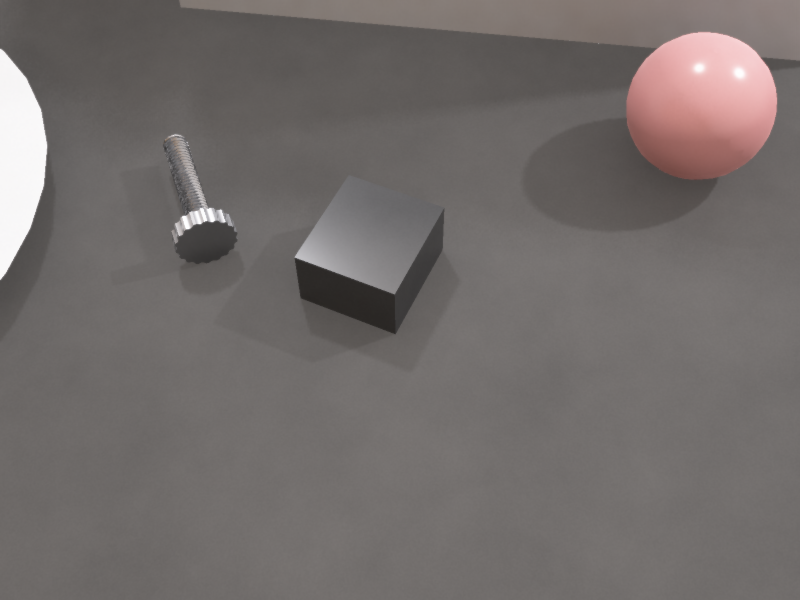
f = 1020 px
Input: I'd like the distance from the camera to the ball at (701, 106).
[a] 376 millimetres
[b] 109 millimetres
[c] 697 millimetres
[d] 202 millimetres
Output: a
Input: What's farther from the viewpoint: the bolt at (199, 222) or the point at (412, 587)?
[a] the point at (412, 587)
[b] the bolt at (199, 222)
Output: b
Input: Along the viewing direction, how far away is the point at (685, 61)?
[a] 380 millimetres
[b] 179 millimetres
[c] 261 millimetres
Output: a
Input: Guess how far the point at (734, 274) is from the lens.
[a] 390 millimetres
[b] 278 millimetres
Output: a
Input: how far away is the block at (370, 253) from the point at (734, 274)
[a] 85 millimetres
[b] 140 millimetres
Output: b
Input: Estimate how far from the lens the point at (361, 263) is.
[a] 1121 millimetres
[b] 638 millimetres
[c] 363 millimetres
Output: c
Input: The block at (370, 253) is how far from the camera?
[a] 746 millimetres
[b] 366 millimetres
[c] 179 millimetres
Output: b
